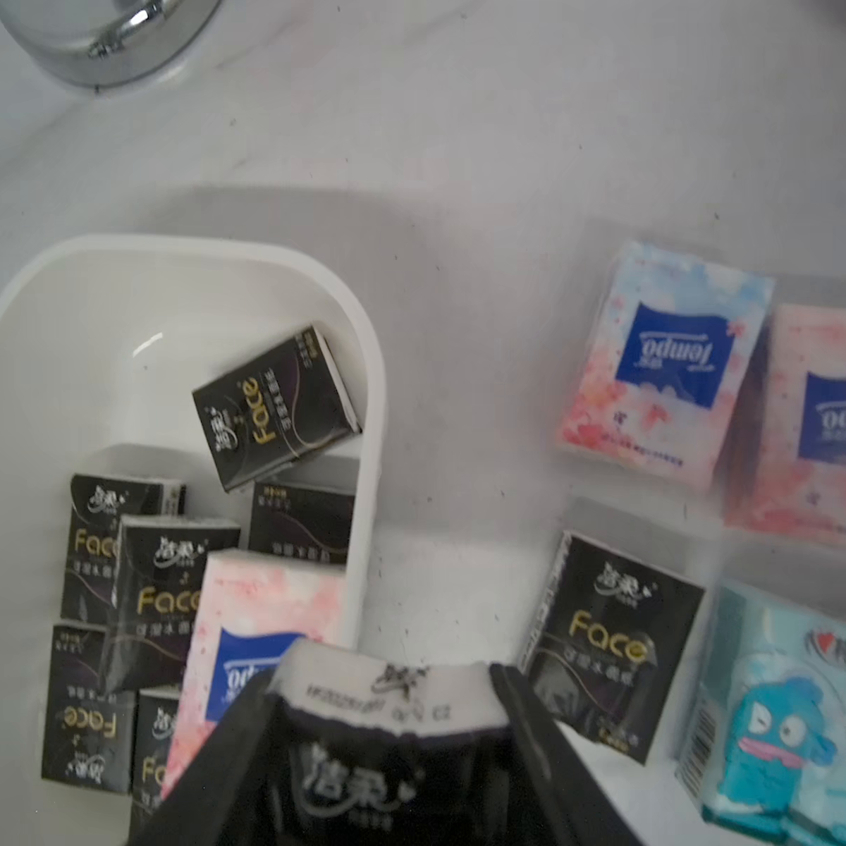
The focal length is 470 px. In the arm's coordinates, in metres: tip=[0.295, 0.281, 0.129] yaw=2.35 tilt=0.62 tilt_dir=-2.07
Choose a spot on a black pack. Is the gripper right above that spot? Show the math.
Black pack: at (390, 768)
Spot straight below the gripper: (391, 693)
Offset right in the picture ≈ 0.006 m
Offset up in the picture ≈ 0.002 m
Picture right, in the arm's axes = (cos(yaw), sin(yaw)) = (cos(2.35), sin(2.35)) = (-0.703, 0.711)
Picture up, in the arm's axes = (-sin(yaw), cos(yaw)) = (-0.711, -0.703)
Move = offset right × picture right + offset up × picture up = 0.006 × (-0.703, 0.711) + 0.002 × (-0.711, -0.703) = (-0.006, 0.003) m
Target = tip + move = (0.295, 0.281) + (-0.006, 0.003) = (0.289, 0.284) m
Distance to move = √((-0.006)² + 0.003²) = 0.007 m
Lined up (within 0.02 m)? 0.007 < 0.02, so yes
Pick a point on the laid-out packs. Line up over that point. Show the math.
Laid-out packs: at (839, 431)
Spot straight below the gripper: (391, 693)
Offset right in the picture ≈ 0.134 m
Offset up in the picture ≈ 0.056 m
Picture right, in the arm's axes = (cos(yaw), sin(yaw)) = (cos(2.35), sin(2.35)) = (-0.703, 0.711)
Picture up, in the arm's axes = (-sin(yaw), cos(yaw)) = (-0.711, -0.703)
Move = offset right × picture right + offset up × picture up = 0.134 × (-0.703, 0.711) + 0.056 × (-0.711, -0.703) = (-0.134, 0.056) m
Target = tip + move = (0.295, 0.281) + (-0.134, 0.056) = (0.161, 0.337) m
Distance to move = √((-0.134)² + 0.056²) = 0.145 m
Lined up before moving (within 0.02 m)? 0.145 ≥ 0.02, so no
